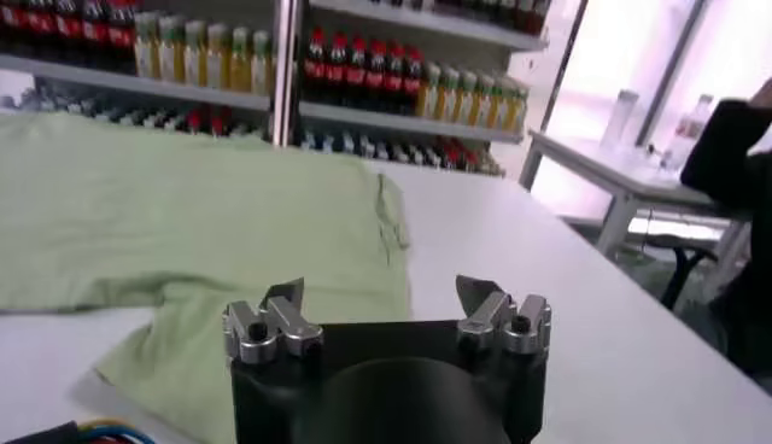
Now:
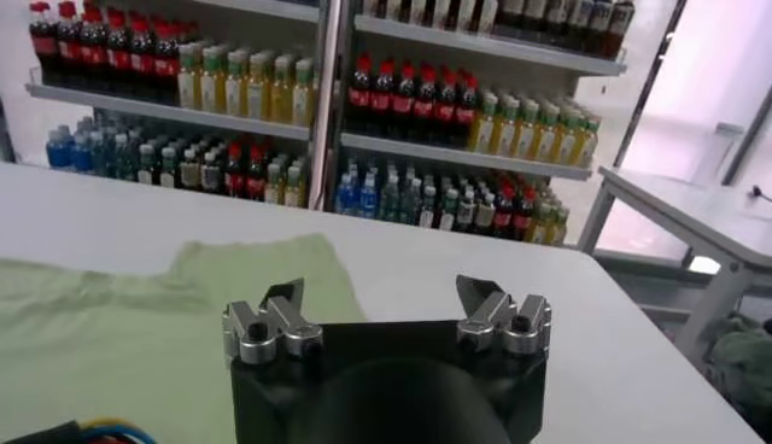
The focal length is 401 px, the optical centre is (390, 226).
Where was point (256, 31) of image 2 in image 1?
out of view
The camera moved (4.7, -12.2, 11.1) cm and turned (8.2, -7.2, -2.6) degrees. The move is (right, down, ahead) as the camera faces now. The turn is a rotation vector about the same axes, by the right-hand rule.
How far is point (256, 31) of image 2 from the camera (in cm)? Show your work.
Same point in image 1: out of view, so can't triangulate
Estimated depth: about 147.3 cm
